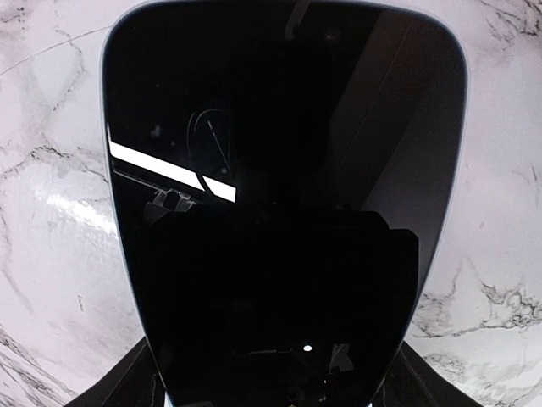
[request] Measure the straight-line distance from the point at column 267, row 182 to the point at column 238, row 179. Report lengths in millimetres.
[reply] 8 mm
[request] What distance separates the point at column 410, row 75 from the camera, in millimetres?
[reply] 73 mm
[request] Give the depth of the point at column 238, row 179 relative to the camera. Report lengths in millimetres.
[reply] 76 mm
[request] What's the depth to the point at column 462, row 148, in millimetres?
[reply] 79 mm
[request] What depth does the camera see the point at column 267, row 182 at, in millimetres?
[reply] 76 mm
[request] The point at column 156, row 80 — depth, in millimetres?
[reply] 73 mm
[request] Depth to the point at column 51, row 64, please. Report lengths in millimetres.
[reply] 72 mm
[request] the depth at the point at column 219, row 139, in millimetres?
[reply] 75 mm
